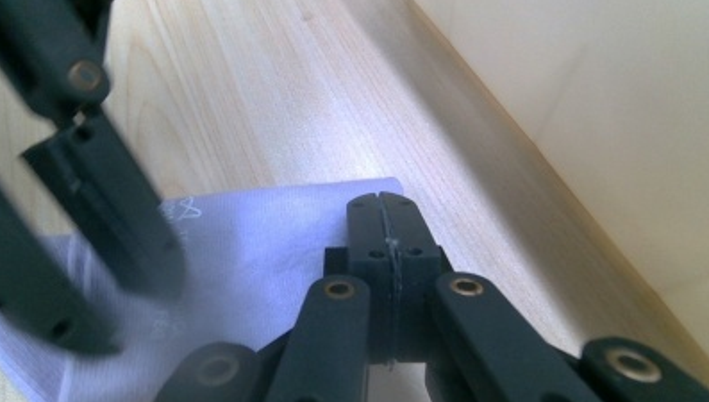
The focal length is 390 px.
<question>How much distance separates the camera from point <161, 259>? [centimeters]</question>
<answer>That's 8.0 centimeters.</answer>
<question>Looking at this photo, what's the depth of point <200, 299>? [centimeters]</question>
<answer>Around 10.8 centimeters.</answer>
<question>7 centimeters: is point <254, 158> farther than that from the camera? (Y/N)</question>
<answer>Y</answer>
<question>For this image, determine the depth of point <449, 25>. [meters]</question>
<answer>Estimated at 0.155 meters.</answer>
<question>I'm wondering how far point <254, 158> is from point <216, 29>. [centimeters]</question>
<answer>Around 7.8 centimeters.</answer>
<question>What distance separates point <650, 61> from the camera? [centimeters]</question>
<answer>The camera is 8.4 centimeters from point <650, 61>.</answer>
